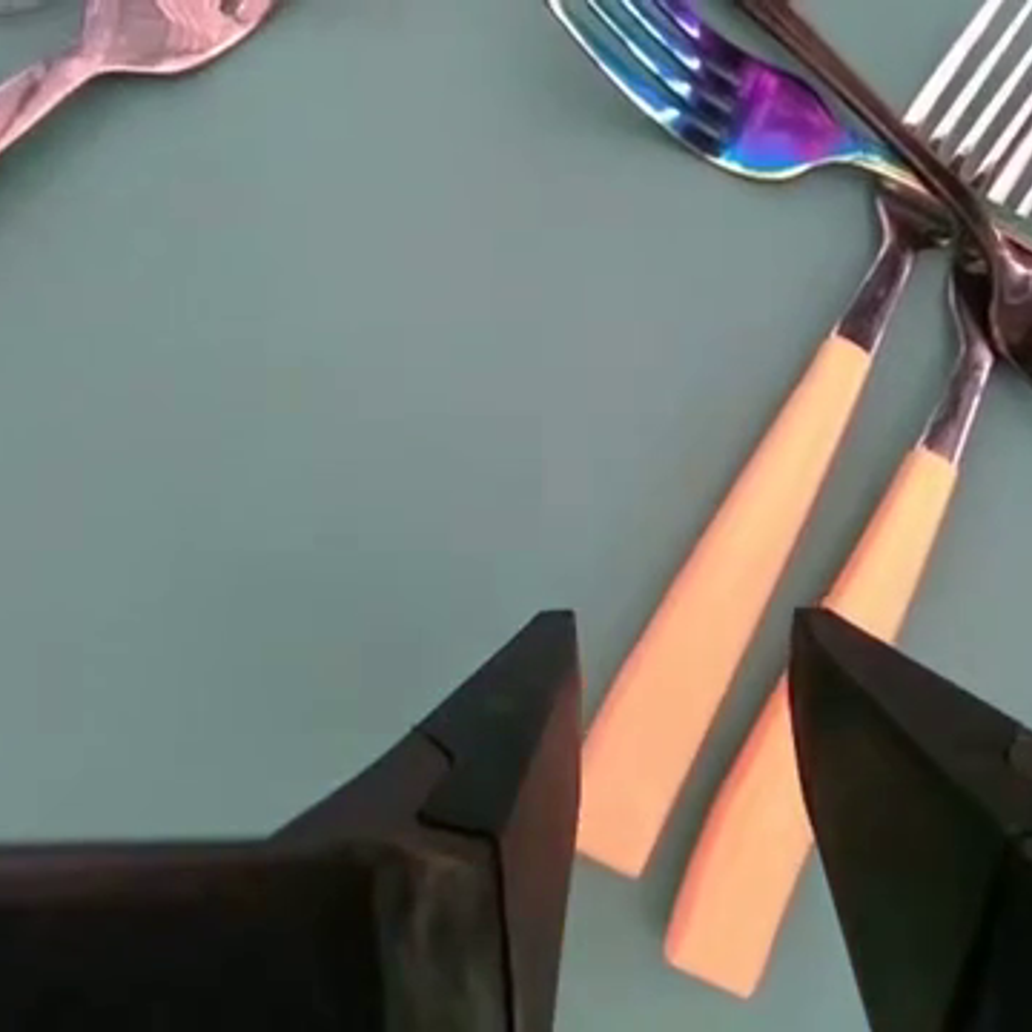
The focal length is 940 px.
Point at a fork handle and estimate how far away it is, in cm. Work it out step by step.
Pixel: (680, 669)
Edge pixels: (590, 855), (834, 336)
Size in pixels = sqrt((834 - 590)^2 + (855 - 336)^2) = 573 px
True size ≈ 11.1 cm
Distance from the camera = focal length * true size / size in pixels = 940 * 11.1 / 573 = 18.2 cm
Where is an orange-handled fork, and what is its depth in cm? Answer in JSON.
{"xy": [755, 832], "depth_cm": 17.3}
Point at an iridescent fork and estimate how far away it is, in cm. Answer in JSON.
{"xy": [738, 110], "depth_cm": 19.1}
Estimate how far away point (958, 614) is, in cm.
19.4
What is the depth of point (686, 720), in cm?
17.2
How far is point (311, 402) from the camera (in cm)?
17.3
